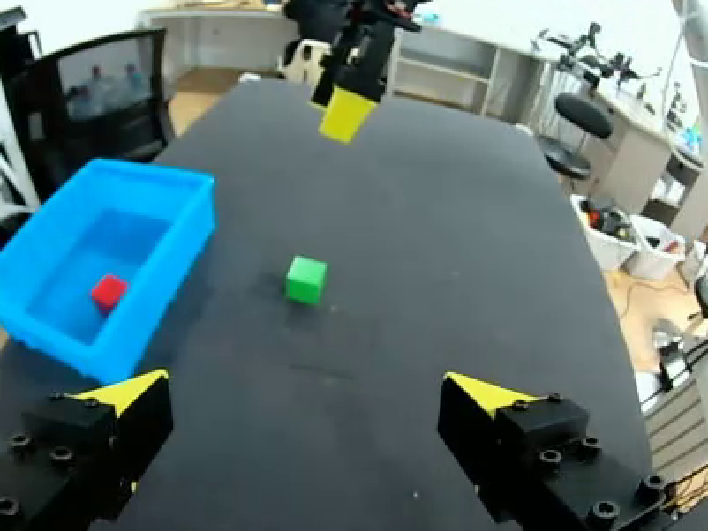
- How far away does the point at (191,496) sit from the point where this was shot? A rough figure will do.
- ~21 centimetres
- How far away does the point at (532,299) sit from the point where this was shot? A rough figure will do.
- ~41 centimetres
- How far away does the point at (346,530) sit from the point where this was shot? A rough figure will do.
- ~21 centimetres
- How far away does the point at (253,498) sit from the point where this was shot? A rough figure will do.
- ~22 centimetres
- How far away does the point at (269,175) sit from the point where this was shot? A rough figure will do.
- ~50 centimetres
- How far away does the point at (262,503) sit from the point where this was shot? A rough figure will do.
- ~22 centimetres
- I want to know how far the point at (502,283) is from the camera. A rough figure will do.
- ~42 centimetres
